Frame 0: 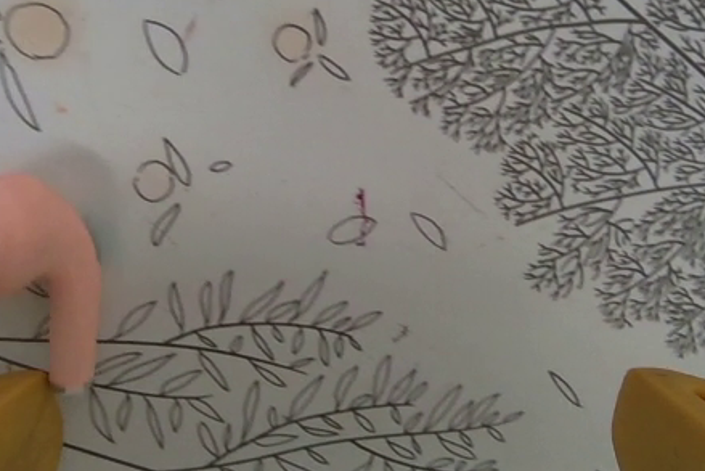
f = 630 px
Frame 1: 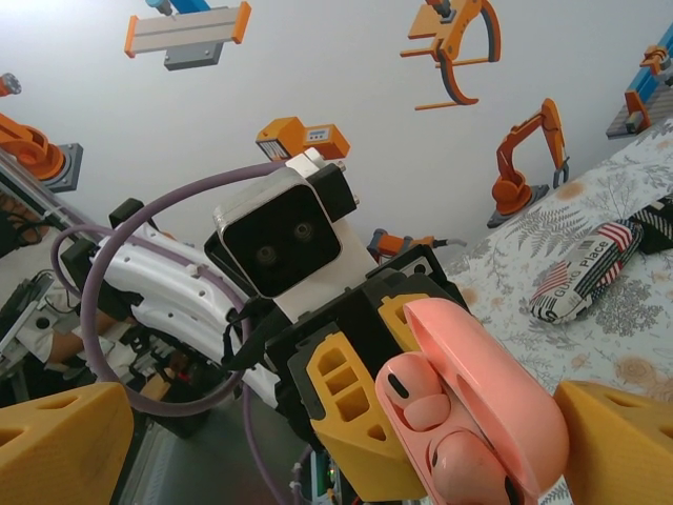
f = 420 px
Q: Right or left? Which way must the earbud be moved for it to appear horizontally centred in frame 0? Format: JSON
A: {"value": "right"}
